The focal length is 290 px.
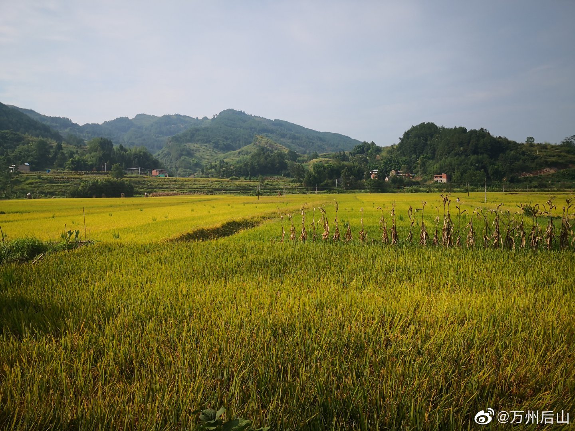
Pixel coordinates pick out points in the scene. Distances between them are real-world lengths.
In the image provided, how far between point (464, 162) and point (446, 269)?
86496 millimetres

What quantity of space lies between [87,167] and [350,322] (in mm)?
82876

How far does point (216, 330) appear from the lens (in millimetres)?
2396

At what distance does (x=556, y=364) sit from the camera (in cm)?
204

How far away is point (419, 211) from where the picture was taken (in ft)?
55.0

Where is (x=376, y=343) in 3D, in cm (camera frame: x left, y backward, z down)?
(-69, -229, 100)

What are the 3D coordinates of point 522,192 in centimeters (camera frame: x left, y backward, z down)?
(-2643, -3300, -259)

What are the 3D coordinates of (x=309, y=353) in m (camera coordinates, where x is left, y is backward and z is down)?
(-0.16, -2.12, 1.00)

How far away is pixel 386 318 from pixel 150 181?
59.3 m

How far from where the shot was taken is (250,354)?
2.04 meters

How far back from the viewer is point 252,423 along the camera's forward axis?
4.65 feet

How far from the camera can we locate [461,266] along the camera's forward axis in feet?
16.2

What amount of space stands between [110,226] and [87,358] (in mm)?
10626

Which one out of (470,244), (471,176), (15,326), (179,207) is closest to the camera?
(15,326)

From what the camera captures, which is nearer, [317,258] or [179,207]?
[317,258]

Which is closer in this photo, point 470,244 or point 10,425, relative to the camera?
point 10,425

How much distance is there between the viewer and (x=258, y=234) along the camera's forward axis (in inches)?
377

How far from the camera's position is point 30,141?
2035 inches

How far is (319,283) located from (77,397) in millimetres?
2737

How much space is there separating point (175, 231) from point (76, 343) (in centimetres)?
808

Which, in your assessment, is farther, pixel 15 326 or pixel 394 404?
pixel 15 326

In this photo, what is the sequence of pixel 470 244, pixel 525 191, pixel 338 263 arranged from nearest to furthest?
1. pixel 338 263
2. pixel 470 244
3. pixel 525 191

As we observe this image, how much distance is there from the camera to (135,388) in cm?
168
